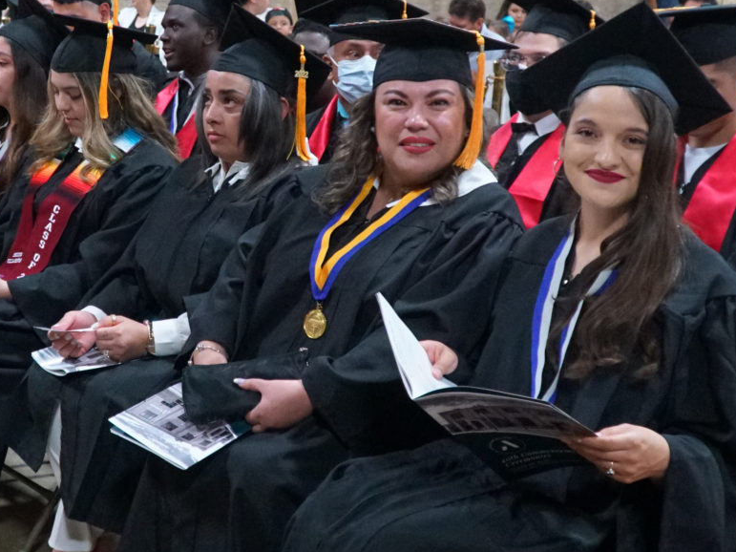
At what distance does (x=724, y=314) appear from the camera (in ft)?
7.81

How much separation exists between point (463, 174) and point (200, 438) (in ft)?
2.77

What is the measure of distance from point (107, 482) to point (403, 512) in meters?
0.94

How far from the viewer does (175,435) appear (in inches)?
110

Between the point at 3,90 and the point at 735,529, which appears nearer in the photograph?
the point at 735,529

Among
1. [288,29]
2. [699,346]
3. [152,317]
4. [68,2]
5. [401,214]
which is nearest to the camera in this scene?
[699,346]

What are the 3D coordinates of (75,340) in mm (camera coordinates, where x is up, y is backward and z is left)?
(-165, -3210, 740)

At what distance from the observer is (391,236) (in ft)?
9.56

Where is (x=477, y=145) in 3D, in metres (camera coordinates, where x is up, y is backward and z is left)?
(0.30, -2.98, -0.24)

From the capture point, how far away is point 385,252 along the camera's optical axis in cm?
290

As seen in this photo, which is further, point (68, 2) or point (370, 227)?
point (68, 2)

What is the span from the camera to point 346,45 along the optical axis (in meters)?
5.41

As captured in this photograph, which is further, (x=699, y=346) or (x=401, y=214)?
(x=401, y=214)

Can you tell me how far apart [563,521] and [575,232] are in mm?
572

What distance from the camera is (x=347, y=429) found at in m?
2.71

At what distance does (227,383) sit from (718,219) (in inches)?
57.1

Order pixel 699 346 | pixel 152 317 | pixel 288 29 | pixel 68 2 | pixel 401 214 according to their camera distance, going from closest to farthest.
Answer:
pixel 699 346 < pixel 401 214 < pixel 152 317 < pixel 68 2 < pixel 288 29

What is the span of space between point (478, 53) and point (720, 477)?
3.57 feet

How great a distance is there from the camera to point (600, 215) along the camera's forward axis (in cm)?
253

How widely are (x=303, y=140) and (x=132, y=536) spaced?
118 cm

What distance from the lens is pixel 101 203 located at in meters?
3.78

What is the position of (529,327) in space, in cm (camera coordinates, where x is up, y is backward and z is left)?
(-10, -257, -31)

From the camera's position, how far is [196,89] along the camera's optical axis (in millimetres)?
4672
